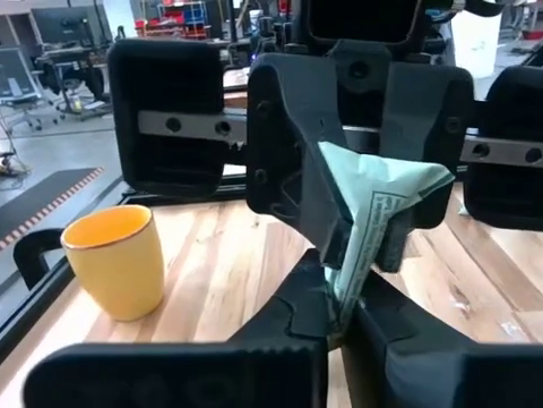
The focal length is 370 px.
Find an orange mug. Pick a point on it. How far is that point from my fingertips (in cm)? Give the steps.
Where the fingertips would meet: at (334, 271), depth ≈ 11.0 cm
Orange mug: at (117, 260), depth ≈ 34.6 cm
Ahead = object depth − fingertip depth = 34.6 − 11.0 = 23.6 cm
Right of the fingertips ≈ -18.4 cm
Down from the fingertips ≈ 3.1 cm
Distance = √(ahead² + right² + down²) = √(23.6² + (-18.4)² + 3.1²) = 30.1 cm
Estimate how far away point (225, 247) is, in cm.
50.4
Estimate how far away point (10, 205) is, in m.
2.963
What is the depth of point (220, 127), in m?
0.145
